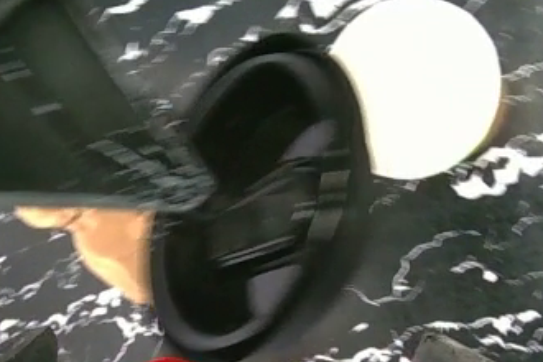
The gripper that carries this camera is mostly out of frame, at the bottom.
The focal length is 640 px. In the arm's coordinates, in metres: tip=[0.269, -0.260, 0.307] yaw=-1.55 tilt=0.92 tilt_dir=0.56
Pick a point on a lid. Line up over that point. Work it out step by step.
Lid: at (247, 269)
Spot straight below the gripper: (244, 347)
Error right in the image ~ -0.018 m
Error up in the image ~ 0.015 m
Image right, in the arm's axes = (cos(yaw), sin(yaw)) = (cos(-1.55), sin(-1.55)) = (0.021, -1.000)
Image up, in the arm's axes = (-sin(yaw), cos(yaw)) = (1.000, 0.021)
Move = error right * image right + error up * image up = -0.018 * (0.021, -1.000) + 0.015 * (1.000, 0.021) = (0.015, 0.018) m
New position = tip + move = (0.269, -0.260) + (0.015, 0.018) = (0.284, -0.242) m
Length of the move = sqrt(0.015**2 + 0.018**2) = 0.023 m
Lined up to begin with (within 0.02 m)? 0.023 >= 0.02, so no
